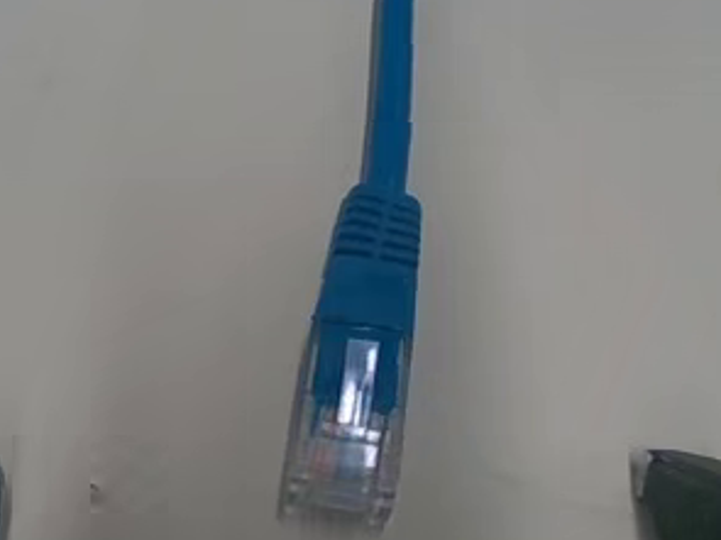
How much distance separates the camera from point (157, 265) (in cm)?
11.9

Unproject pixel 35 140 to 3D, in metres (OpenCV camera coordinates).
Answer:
(-0.044, -0.018, 0.130)

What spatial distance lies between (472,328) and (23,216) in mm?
59

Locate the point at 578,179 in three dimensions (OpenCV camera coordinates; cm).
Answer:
(2.7, -1.1, 12.6)

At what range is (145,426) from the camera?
0.106 metres

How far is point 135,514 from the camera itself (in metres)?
0.101

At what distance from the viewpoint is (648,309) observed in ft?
0.384

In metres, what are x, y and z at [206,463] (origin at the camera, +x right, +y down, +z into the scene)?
(-0.017, 0.021, 0.104)

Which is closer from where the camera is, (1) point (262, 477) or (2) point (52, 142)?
(1) point (262, 477)

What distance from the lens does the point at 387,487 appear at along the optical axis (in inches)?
4.02

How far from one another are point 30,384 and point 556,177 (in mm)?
69

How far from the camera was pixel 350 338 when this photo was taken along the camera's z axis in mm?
104

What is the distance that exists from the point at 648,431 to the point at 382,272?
3.4 centimetres

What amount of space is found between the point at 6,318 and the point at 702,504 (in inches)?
3.15

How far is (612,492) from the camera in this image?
0.343 ft

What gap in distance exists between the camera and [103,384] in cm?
10.9

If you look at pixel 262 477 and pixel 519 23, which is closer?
pixel 262 477

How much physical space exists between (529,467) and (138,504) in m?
0.043

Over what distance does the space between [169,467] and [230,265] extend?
2.7 cm

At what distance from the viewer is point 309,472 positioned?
0.334 feet
